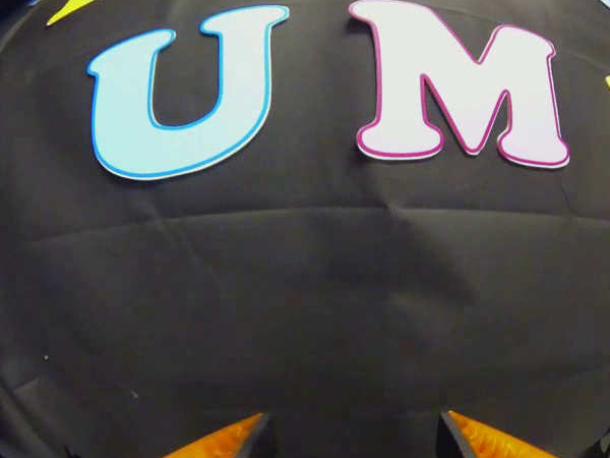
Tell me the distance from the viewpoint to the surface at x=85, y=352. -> Looks like 47.4 centimetres.
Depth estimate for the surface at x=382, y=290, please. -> Estimated at 44.1 centimetres.
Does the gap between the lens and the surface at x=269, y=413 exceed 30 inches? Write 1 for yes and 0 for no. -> 0
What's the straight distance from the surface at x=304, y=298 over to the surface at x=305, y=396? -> Best guess: 19.6 centimetres.
